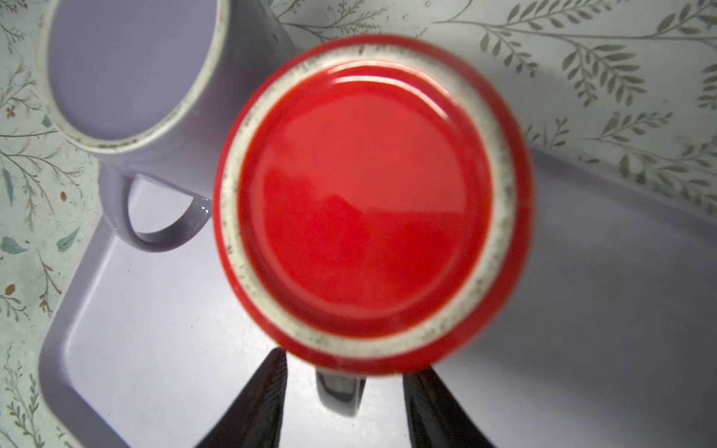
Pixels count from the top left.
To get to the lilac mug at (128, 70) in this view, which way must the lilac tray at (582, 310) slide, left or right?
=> left
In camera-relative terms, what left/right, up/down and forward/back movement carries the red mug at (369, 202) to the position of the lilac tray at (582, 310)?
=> right by 4.2 in / down by 1.7 in / forward by 2.2 in
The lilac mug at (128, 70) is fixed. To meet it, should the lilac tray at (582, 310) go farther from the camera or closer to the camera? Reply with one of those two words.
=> closer
